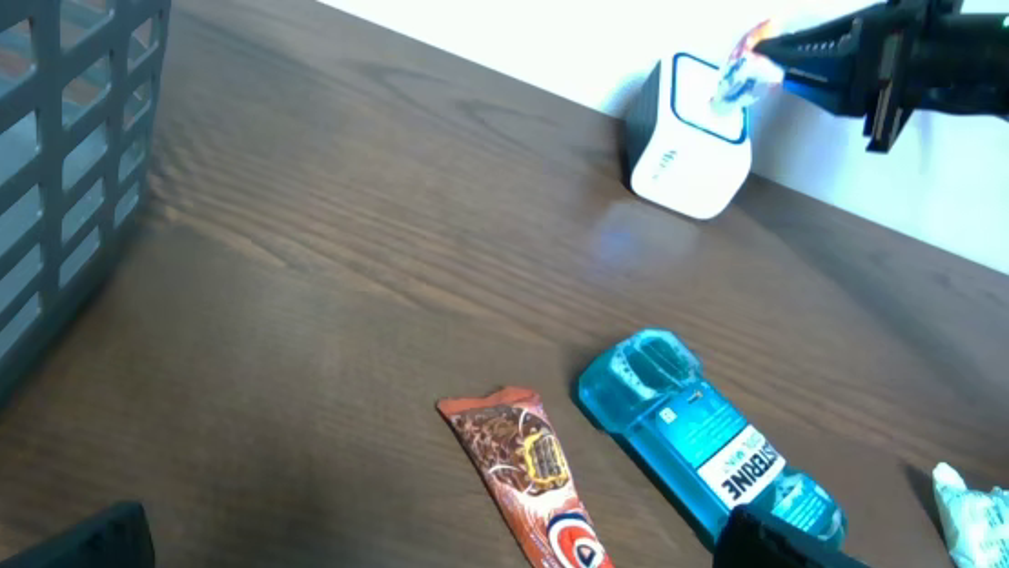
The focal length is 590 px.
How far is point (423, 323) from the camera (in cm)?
31.6
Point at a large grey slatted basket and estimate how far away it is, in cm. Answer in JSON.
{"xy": [2, 88], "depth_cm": 13.6}
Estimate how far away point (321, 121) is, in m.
0.405
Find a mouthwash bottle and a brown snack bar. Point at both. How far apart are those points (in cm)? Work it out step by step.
Mouthwash bottle: pixel (720, 470), depth ≈ 27.5 cm
Brown snack bar: pixel (501, 426), depth ≈ 26.6 cm
Gap across the image ≈ 10.6 cm
Depth gap = 27.5 − 26.6 = 0.9 cm
Total distance = √(gap across the image² + depth gap²) = √(10.6² + 0.9²) = 10.6 cm
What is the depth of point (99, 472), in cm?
21.3
